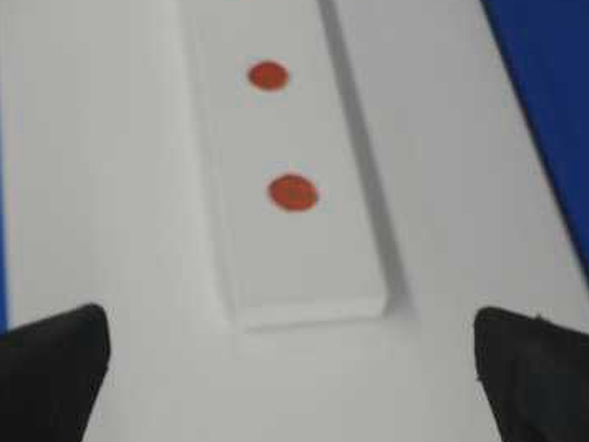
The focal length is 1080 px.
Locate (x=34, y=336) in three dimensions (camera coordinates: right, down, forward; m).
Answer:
(-0.032, 0.014, 0.133)

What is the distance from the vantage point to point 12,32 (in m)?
0.474

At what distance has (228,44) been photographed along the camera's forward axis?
46.9cm

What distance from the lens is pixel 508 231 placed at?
1.375ft

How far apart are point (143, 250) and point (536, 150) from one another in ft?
0.556

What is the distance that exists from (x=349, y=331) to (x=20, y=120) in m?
0.163

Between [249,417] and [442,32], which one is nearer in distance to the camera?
[249,417]

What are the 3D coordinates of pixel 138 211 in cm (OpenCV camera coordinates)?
(-6.0, -0.3, 41.8)

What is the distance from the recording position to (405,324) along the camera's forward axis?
0.392 m

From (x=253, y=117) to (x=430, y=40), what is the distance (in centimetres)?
9.2

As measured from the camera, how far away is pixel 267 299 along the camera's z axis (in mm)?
391

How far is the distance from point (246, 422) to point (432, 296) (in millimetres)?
86

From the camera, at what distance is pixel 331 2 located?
1.613 ft

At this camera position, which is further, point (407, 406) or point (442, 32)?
point (442, 32)

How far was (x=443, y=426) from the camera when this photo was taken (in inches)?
14.50

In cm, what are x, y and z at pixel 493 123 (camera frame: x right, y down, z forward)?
(8.3, -4.0, 45.2)

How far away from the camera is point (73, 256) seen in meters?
0.405

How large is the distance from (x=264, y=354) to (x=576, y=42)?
21.3 centimetres

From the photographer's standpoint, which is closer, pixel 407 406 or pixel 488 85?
pixel 407 406

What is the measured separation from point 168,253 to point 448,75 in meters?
0.149

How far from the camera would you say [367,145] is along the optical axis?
1.447 ft
